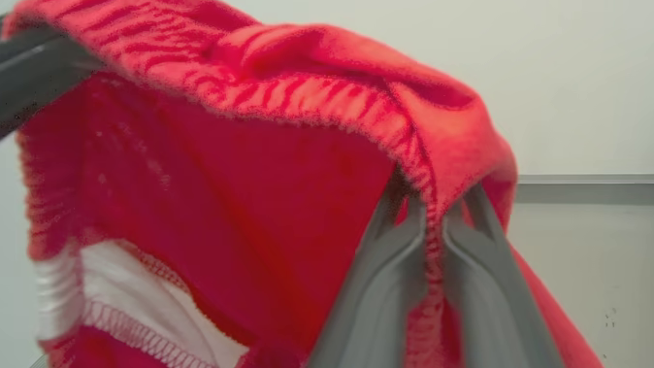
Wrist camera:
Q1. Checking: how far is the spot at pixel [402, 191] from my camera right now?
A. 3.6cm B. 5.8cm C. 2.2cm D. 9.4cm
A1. D. 9.4cm

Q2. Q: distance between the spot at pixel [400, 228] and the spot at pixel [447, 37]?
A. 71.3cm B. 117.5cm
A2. A. 71.3cm

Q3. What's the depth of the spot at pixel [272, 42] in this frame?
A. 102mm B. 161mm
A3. A. 102mm

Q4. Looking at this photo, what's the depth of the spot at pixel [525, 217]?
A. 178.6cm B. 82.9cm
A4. B. 82.9cm

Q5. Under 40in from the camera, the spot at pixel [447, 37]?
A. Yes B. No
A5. A. Yes

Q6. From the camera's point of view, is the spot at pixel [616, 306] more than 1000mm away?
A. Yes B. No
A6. B. No

